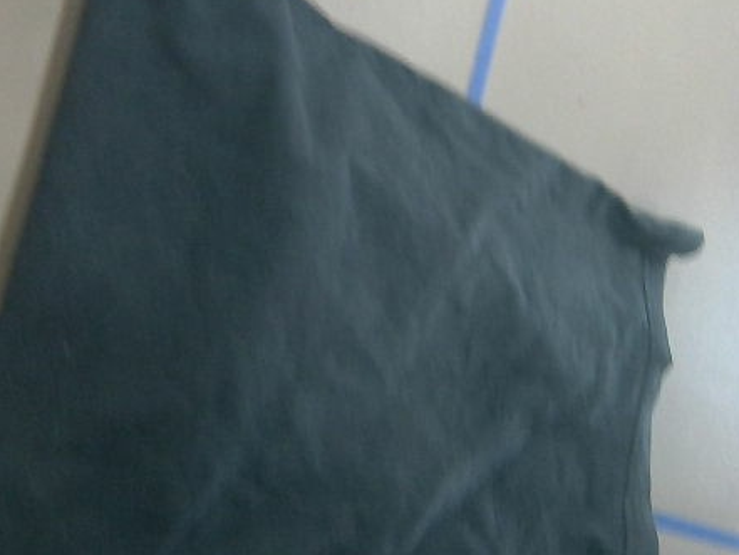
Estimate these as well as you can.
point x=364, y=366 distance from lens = 12.7 inches
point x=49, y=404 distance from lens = 9.5 inches
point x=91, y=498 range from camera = 9.7 inches
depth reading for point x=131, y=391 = 10.0 inches
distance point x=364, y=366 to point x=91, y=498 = 4.7 inches
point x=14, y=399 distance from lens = 9.3 inches
